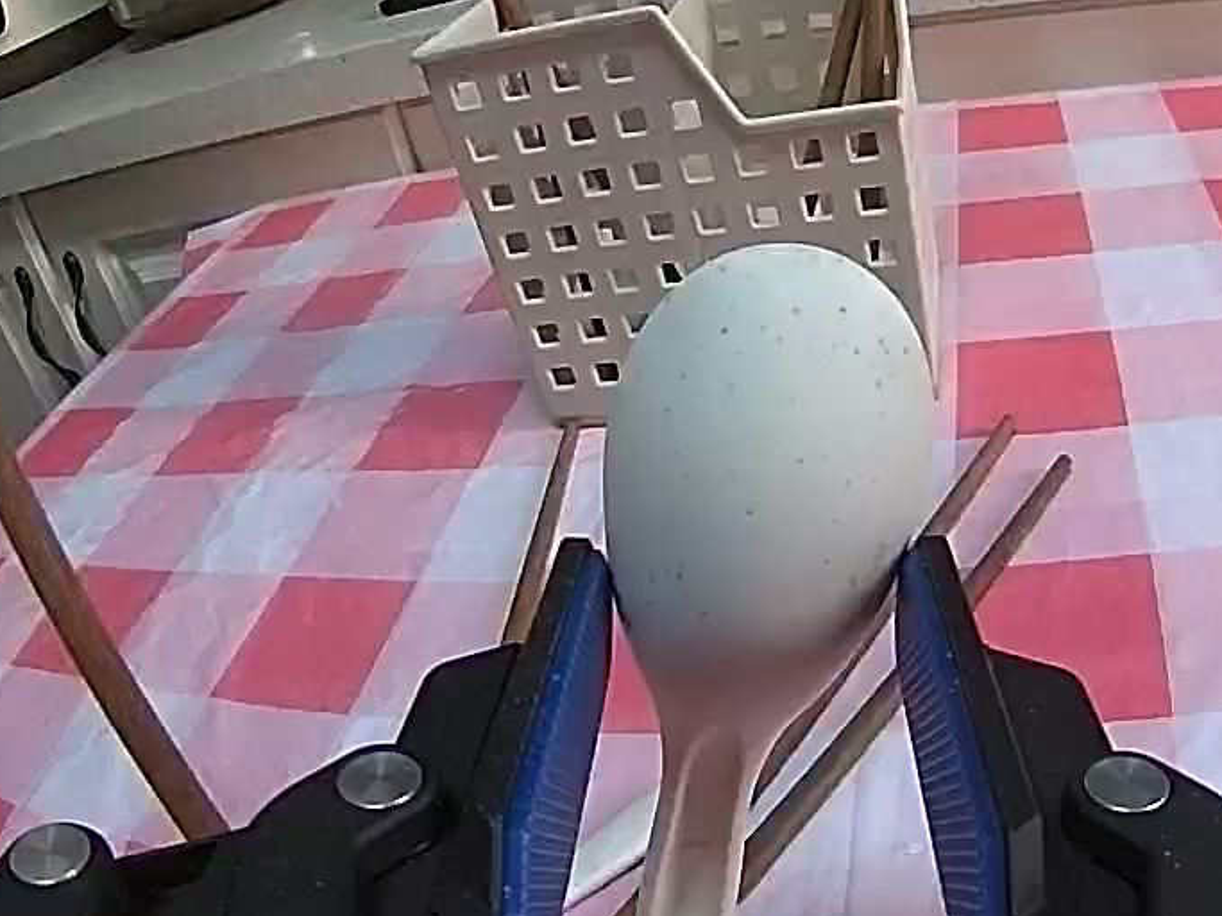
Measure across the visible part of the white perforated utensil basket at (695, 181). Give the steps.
Physical span: about 14.4 cm
Edges: (471, 206), (919, 142)
Span in the image = sqrt((919 - 471)^2 + (206 - 142)^2) = 453 px
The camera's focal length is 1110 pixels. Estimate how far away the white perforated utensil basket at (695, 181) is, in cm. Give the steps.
Depth = focal length * physical span / span in the image = 1110 * 14.4 / 453 = 35.3 cm
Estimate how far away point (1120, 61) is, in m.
0.566
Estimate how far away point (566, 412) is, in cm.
39.1
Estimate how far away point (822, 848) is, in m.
0.226
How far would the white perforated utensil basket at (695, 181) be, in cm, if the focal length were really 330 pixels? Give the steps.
Depth = focal length * physical span / span in the image = 330 * 14.4 / 453 = 10.5 cm
